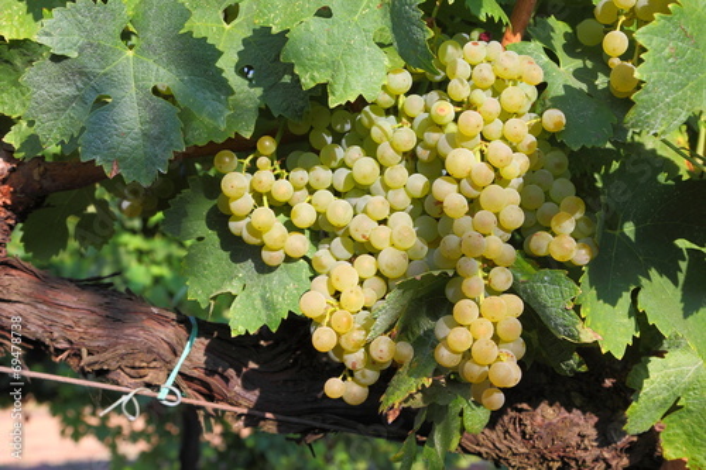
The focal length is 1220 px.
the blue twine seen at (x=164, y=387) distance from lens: 74 centimetres
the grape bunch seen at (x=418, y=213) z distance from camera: 68 centimetres
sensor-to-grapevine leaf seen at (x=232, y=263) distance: 70 centimetres
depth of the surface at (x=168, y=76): 66 centimetres
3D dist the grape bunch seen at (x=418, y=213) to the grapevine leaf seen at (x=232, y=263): 11 centimetres
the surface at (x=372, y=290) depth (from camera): 67 centimetres
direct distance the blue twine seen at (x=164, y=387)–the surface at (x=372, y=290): 16 centimetres
